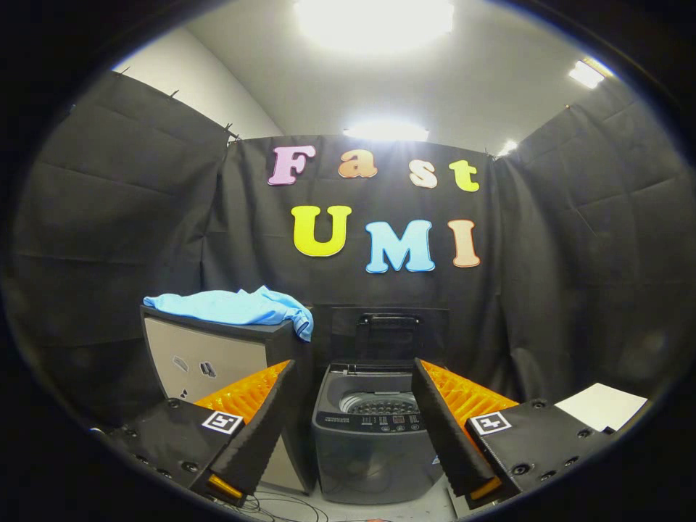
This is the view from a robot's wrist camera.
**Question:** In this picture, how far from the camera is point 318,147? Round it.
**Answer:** 135 centimeters

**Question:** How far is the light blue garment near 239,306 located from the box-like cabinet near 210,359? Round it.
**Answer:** 15 centimeters

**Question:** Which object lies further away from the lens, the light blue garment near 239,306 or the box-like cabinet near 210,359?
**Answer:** The light blue garment

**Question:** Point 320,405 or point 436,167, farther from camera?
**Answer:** Point 436,167

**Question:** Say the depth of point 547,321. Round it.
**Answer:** 74 centimeters

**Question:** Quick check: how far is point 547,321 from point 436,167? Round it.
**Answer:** 117 centimeters

